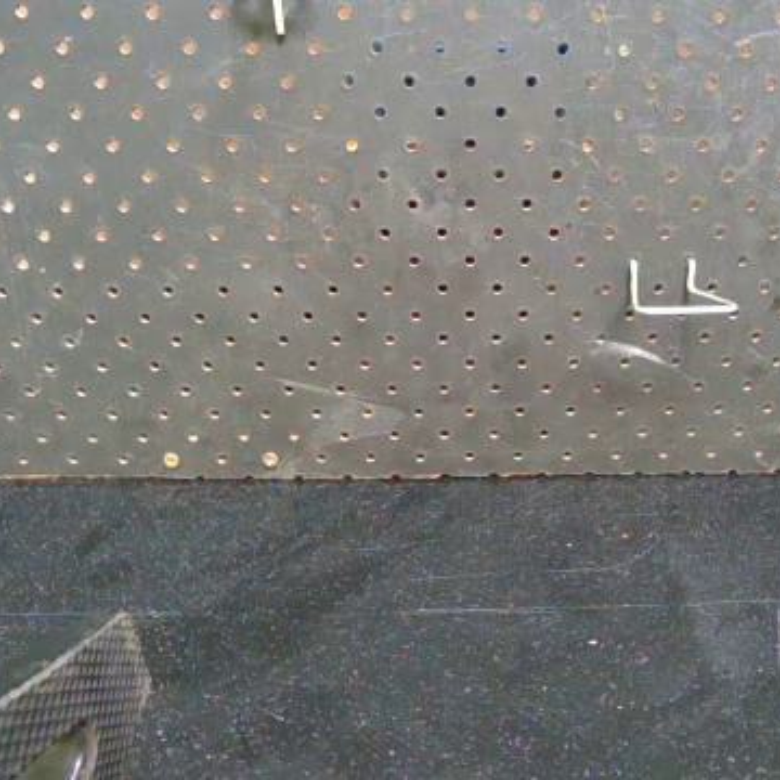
Operator: How far from the tips of my gripper is the pegboard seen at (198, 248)? Tell me briefly.
Robot: Distance is 0.278m.
